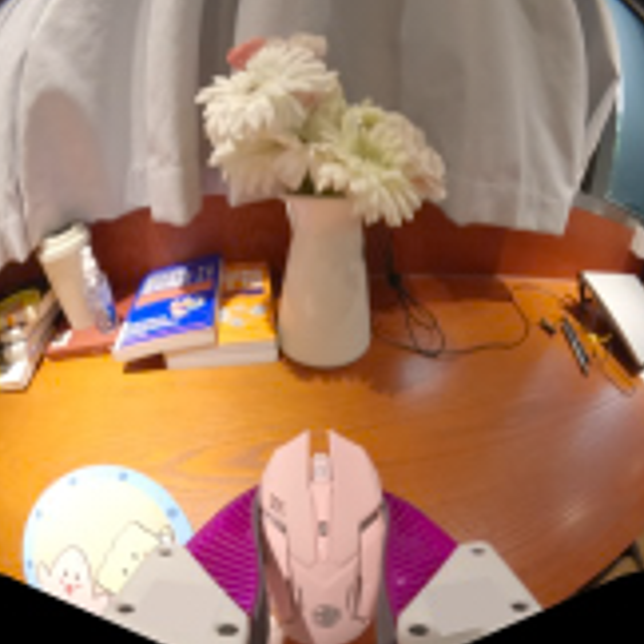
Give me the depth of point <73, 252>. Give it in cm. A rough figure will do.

39cm

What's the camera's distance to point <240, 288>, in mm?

522mm

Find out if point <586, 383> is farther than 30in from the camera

nope

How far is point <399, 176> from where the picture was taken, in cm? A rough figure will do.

27cm

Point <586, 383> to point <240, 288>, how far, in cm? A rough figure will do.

58cm

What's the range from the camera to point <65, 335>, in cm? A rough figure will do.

45cm

